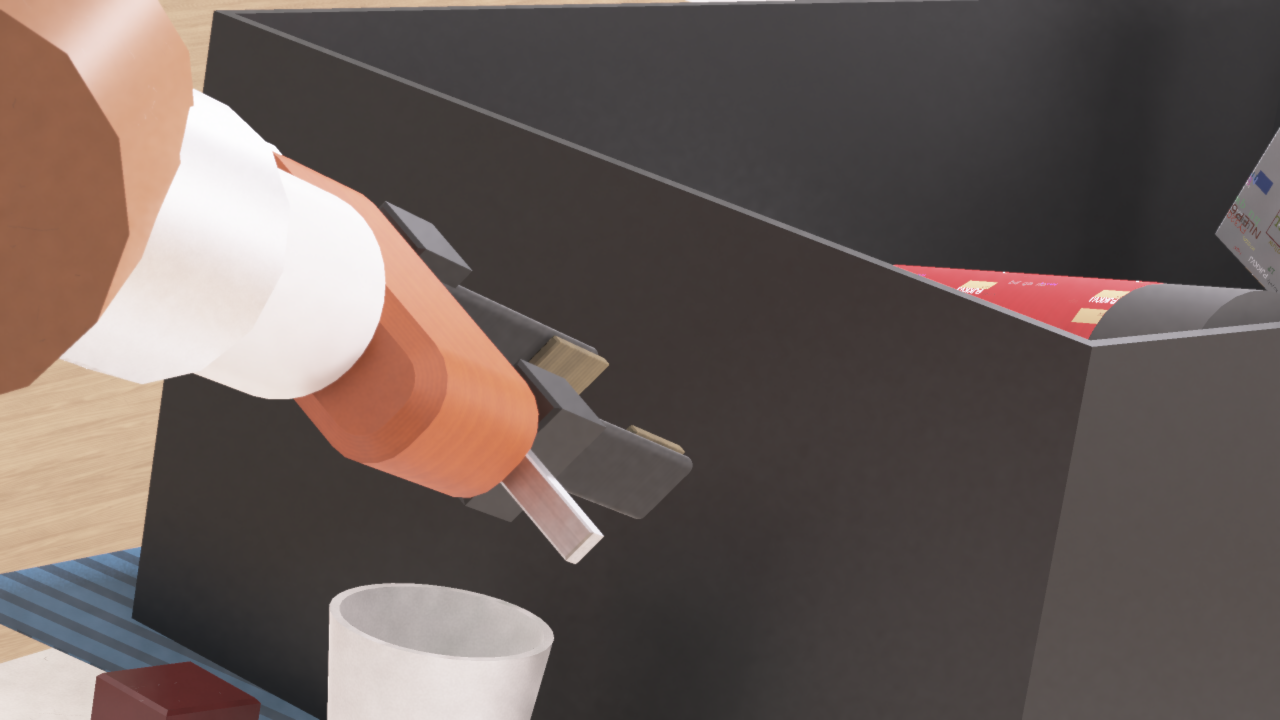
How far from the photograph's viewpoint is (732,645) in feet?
4.55

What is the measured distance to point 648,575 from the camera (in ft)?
4.63

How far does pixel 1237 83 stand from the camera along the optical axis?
194.3 centimetres

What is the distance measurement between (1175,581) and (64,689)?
0.40m

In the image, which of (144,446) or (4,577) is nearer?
(4,577)

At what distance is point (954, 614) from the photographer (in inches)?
51.97

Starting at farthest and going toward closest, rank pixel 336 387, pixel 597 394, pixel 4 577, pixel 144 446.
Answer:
pixel 144 446, pixel 4 577, pixel 597 394, pixel 336 387

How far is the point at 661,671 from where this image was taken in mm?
1410

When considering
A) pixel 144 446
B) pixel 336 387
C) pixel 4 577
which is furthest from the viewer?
pixel 144 446

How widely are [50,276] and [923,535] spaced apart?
628 millimetres

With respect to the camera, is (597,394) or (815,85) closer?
(597,394)

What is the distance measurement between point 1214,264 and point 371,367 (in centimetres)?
114.4

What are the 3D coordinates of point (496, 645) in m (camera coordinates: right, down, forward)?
(-0.045, 0.089, 1.408)

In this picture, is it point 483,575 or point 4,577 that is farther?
point 4,577

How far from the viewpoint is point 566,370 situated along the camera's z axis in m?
1.01

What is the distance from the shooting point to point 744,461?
1.38 metres

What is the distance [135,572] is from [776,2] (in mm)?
329

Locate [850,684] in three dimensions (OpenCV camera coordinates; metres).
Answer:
(0.063, 0.097, 1.352)

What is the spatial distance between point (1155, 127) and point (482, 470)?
105.4 centimetres

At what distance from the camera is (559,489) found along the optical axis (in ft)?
2.98

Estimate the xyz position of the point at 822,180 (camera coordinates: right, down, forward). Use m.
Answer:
(0.071, -0.070, 1.778)

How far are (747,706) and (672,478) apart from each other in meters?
0.38

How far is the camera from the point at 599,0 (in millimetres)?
6709
